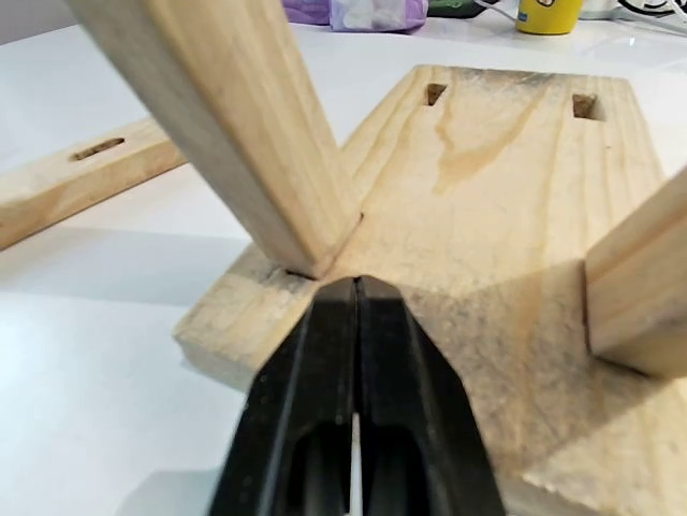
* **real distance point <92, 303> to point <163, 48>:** 113 millimeters
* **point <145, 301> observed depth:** 132 millimeters
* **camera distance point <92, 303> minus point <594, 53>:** -188 millimeters
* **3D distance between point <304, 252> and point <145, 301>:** 79 millimeters
